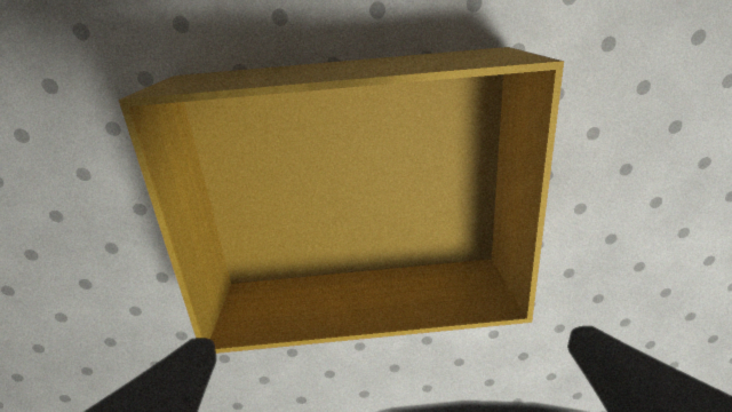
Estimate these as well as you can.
Determine the left-right offset of the point at column 726, row 323 from the fingertips. Round it. Tell me briefly.
=> Roughly 27 centimeters right.
If the jaws kept going straight ahead, would they pass within 1 centimeter of the bin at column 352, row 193? Answer yes or no.
=> No
What is the remaining forward travel for the fingers to reach the bin? Round it. Answer in a sentence.
=> The bin is 16 centimeters ahead.
